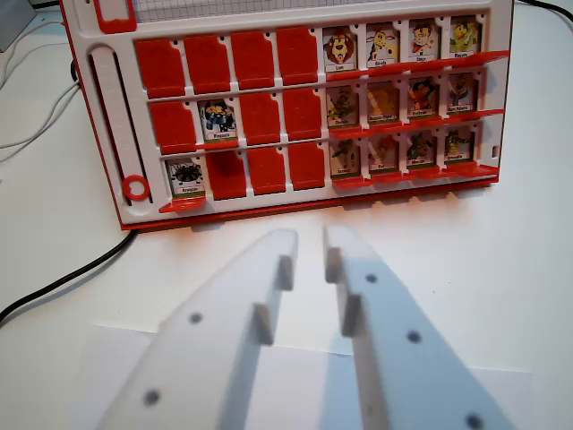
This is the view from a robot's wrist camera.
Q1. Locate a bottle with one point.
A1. This photo doesn't show any bottle.

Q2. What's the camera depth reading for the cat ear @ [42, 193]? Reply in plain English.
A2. This photo doesn't show any cat ear.

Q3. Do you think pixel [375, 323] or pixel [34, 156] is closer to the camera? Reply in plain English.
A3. Pretty sure it's pixel [375, 323].

